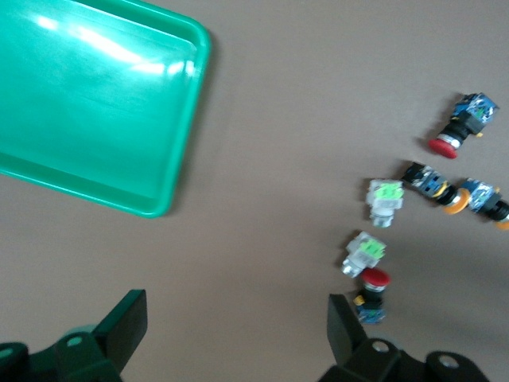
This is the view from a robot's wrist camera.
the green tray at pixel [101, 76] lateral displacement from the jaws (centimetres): left 18.5
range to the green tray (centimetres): 38.4
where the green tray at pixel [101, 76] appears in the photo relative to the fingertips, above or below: above
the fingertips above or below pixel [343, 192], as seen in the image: below
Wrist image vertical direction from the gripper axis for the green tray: up
